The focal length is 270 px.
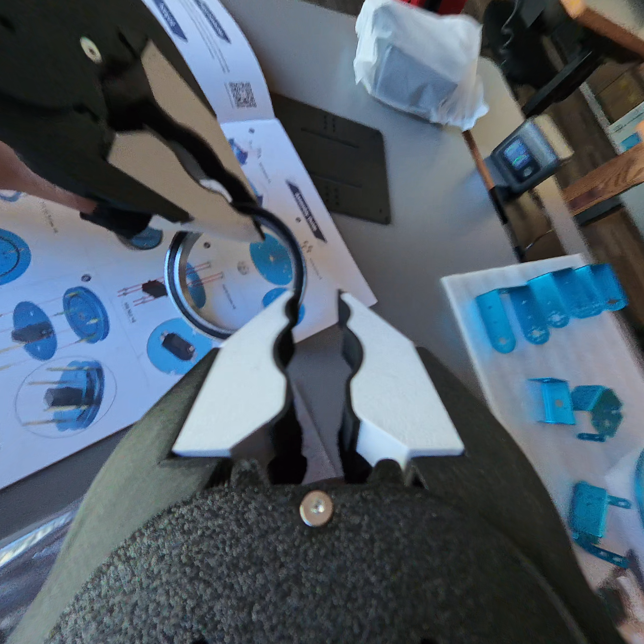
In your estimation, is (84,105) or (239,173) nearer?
(84,105)

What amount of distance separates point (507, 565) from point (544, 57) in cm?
222.6

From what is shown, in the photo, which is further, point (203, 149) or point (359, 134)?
point (359, 134)

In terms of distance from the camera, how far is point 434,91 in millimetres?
327

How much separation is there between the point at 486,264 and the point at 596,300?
153 millimetres

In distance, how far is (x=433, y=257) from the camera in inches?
11.80

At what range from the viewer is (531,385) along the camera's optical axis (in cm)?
28.8

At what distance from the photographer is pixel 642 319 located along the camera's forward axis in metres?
1.845

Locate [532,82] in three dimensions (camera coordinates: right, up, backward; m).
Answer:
(0.998, 1.135, -1.282)

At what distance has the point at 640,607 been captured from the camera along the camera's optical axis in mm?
243

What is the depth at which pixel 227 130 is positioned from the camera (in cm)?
24.6

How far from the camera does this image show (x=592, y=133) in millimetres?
2645

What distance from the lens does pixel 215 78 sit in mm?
242

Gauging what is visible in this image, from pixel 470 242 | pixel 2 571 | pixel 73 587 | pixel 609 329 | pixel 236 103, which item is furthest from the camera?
pixel 609 329

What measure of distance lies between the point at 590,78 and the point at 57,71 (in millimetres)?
4679

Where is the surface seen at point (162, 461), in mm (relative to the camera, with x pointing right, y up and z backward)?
(-36, -31, -61)

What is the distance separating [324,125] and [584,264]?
41.9cm
